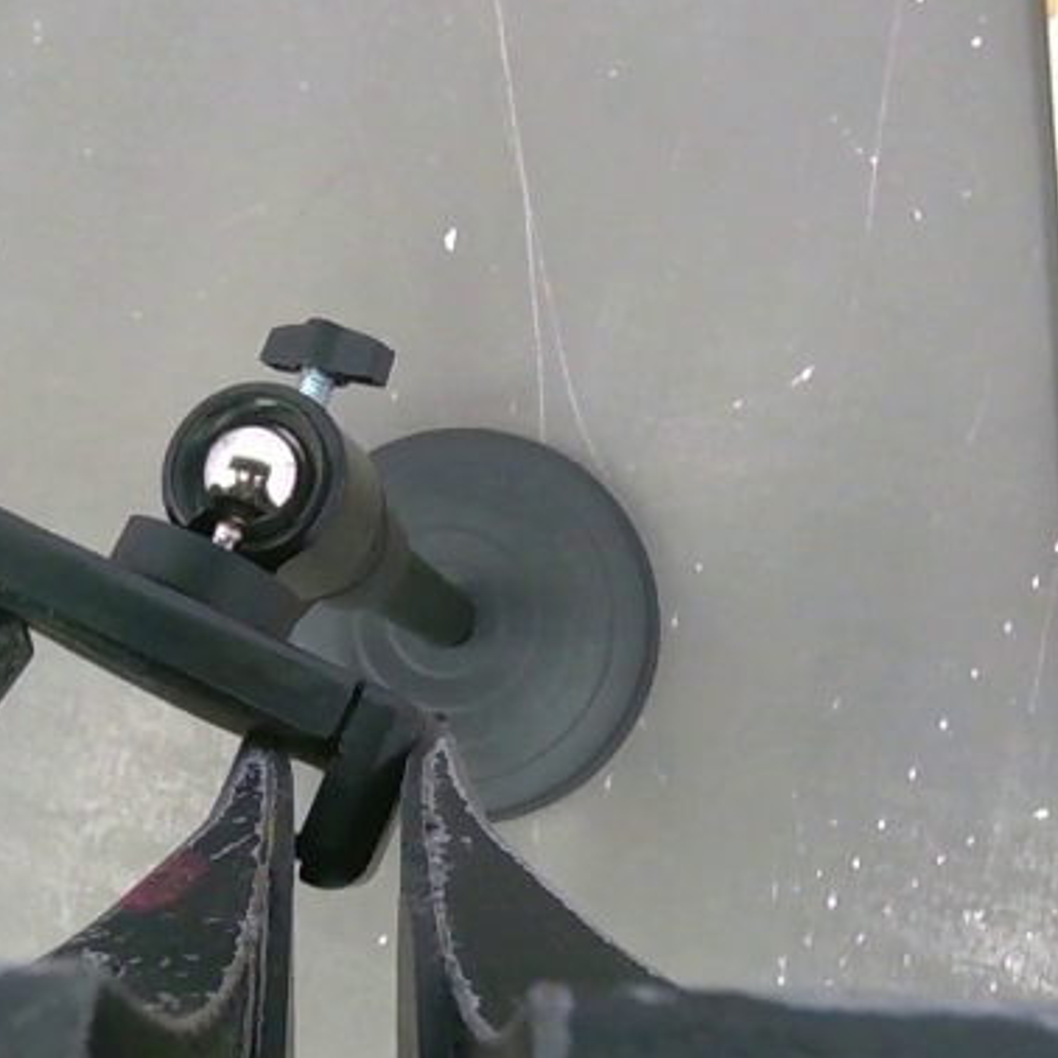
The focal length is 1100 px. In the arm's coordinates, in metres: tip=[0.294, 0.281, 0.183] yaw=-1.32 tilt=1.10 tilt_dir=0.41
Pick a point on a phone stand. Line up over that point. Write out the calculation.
Phone stand: at (334, 555)
Spot straight below the gripper: (533, 796)
Gap right in the picture: about -0.005 m
Gap up in the picture: about 0.028 m
Picture right, in the arm's axes = (cos(yaw), sin(yaw)) = (cos(-1.32), sin(-1.32)) = (0.248, -0.969)
Picture up, in the arm's axes = (-sin(yaw), cos(yaw)) = (0.969, 0.248)
Move = gap right * picture right + gap up * picture up = -0.005 * (0.248, -0.969) + 0.028 * (0.969, 0.248) = (0.026, 0.012) m
Target = tip + move = (0.294, 0.281) + (0.026, 0.012) = (0.320, 0.293) m
Distance to move = sqrt(0.026^2 + 0.012^2) = 0.029 m
Lined up already (within 0.02 m)? 0.029 >= 0.02, so no
